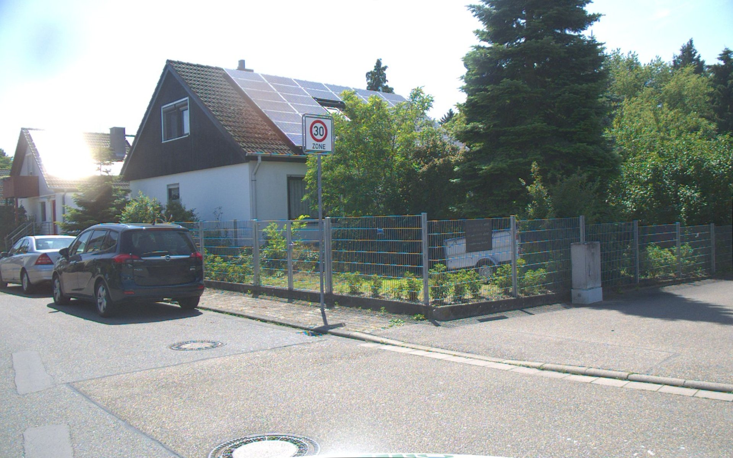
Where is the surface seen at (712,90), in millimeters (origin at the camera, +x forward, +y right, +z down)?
(68199, 37584, -14199)

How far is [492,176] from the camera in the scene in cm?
1763

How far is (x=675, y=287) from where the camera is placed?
15.2 metres

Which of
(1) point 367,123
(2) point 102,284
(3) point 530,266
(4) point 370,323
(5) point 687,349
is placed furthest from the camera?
(1) point 367,123

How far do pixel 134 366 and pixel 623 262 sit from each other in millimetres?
11150

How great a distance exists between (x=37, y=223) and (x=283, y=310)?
32162mm

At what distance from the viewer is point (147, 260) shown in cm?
1104

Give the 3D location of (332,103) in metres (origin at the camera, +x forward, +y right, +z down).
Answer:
(25.79, -1.67, -4.85)

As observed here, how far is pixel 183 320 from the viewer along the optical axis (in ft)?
35.7

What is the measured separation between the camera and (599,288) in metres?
12.1

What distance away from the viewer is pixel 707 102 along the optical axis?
225ft

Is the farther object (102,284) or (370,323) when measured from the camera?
(102,284)

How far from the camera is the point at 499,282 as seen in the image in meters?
11.3

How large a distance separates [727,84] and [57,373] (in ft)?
245

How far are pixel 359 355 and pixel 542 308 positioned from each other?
4.87 m

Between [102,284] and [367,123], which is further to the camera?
[367,123]

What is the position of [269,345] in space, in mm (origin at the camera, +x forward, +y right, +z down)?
(8374, -1402, 1564)

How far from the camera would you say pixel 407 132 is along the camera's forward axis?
17.5 meters

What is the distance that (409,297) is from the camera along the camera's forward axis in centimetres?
1102

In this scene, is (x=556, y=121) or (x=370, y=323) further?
(x=556, y=121)

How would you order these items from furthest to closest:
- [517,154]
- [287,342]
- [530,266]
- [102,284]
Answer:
[517,154]
[530,266]
[102,284]
[287,342]

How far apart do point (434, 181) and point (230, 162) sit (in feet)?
22.2

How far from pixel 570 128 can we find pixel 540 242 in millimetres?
3580
